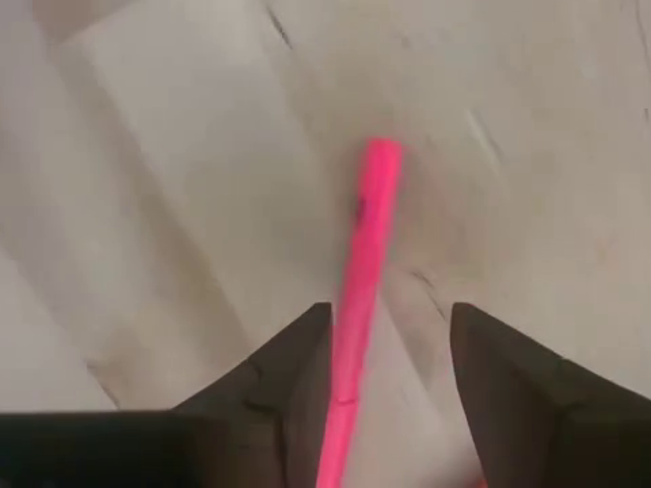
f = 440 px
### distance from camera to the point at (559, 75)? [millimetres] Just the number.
108

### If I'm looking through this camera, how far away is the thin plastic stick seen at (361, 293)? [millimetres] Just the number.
126

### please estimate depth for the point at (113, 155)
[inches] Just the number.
4.7

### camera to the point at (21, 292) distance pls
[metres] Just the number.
0.133

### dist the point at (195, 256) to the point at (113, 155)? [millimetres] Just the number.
34

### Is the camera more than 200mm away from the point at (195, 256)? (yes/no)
No.

